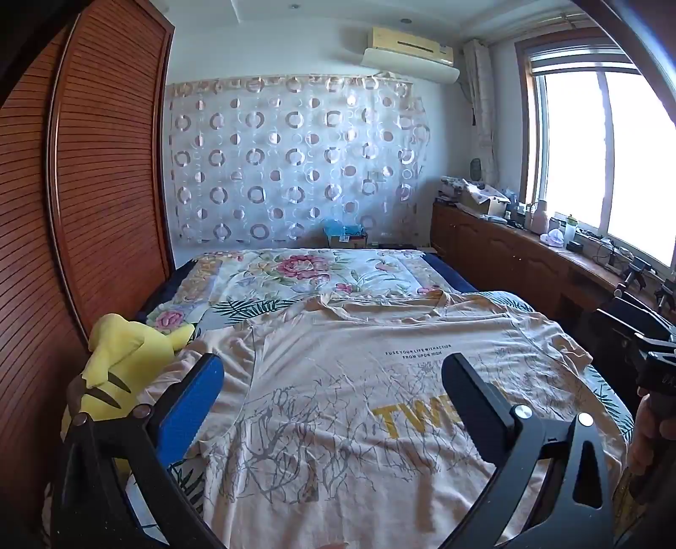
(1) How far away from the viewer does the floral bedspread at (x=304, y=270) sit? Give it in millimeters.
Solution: 1230 millimeters
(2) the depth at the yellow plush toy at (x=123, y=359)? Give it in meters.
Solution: 0.387 meters
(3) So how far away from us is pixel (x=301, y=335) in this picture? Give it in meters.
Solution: 0.372 meters
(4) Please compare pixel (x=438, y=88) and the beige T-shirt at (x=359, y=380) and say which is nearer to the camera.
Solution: the beige T-shirt at (x=359, y=380)
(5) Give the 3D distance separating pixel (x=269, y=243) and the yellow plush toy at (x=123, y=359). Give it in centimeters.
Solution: 178.6 centimeters
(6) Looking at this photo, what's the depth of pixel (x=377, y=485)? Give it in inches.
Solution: 6.9 inches
